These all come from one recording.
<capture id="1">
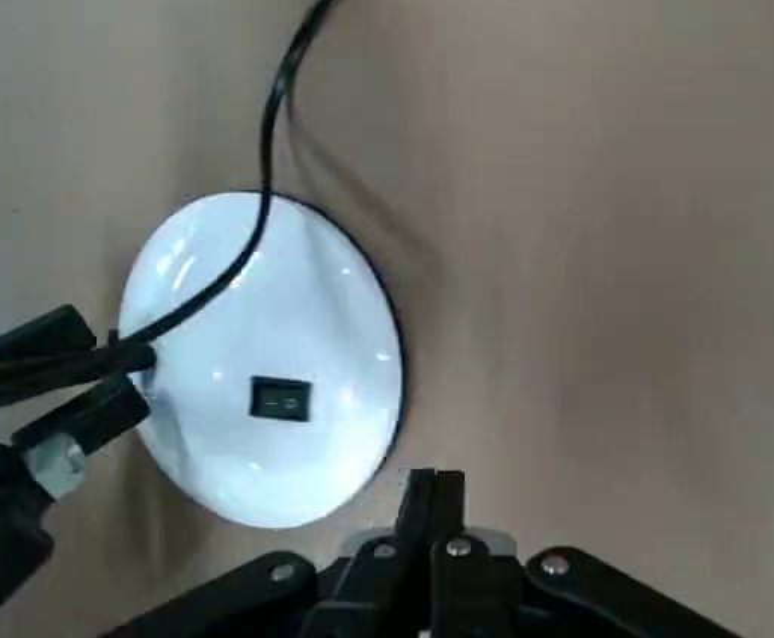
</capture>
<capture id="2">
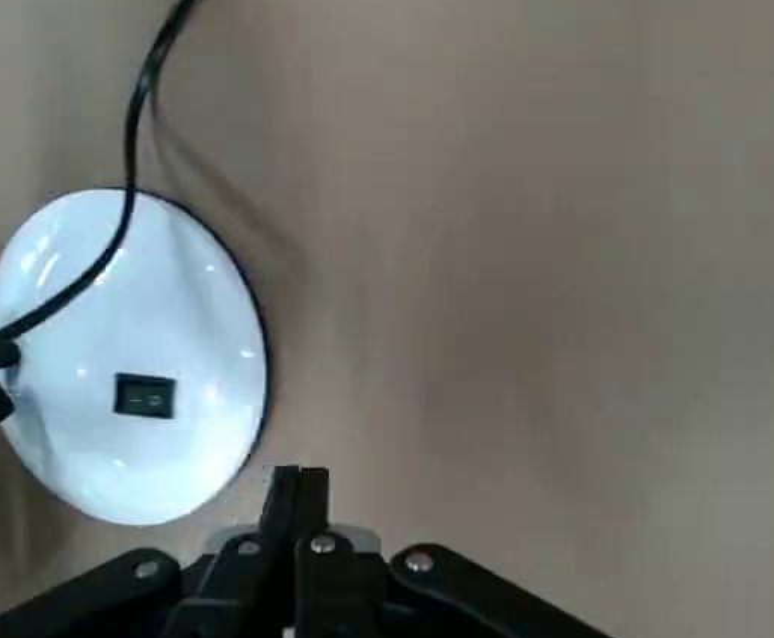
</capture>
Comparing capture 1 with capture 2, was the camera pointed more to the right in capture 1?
no
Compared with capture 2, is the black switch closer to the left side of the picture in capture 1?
no
